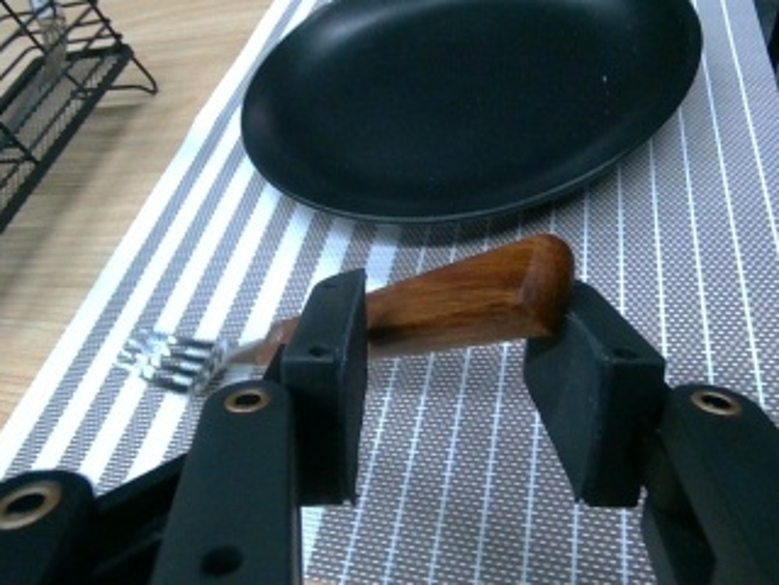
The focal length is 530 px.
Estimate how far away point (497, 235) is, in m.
0.216
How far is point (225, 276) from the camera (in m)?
0.240
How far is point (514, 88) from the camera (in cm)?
25.5
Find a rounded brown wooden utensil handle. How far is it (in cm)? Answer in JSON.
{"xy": [480, 318], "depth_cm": 9.3}
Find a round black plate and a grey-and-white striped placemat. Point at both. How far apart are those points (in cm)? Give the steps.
Round black plate: pixel (441, 110), depth ~ 26.0 cm
Grey-and-white striped placemat: pixel (687, 232), depth ~ 19.5 cm
Offset in the image plane ~ 10.8 cm
Depth offset = 26.0 - 19.5 = 6.5 cm
Total distance = sqrt(offset in the image plane**2 + depth offset**2) = sqrt(10.8**2 + 6.5**2) = 12.6 cm
